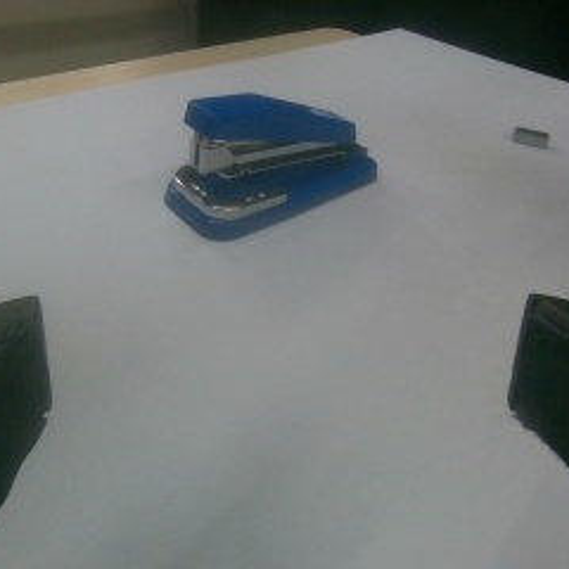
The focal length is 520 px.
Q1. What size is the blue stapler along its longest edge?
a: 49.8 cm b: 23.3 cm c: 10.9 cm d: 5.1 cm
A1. c

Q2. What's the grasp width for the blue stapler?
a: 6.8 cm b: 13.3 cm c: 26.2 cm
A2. a

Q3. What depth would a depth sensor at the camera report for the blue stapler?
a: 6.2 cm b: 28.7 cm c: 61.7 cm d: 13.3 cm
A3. b

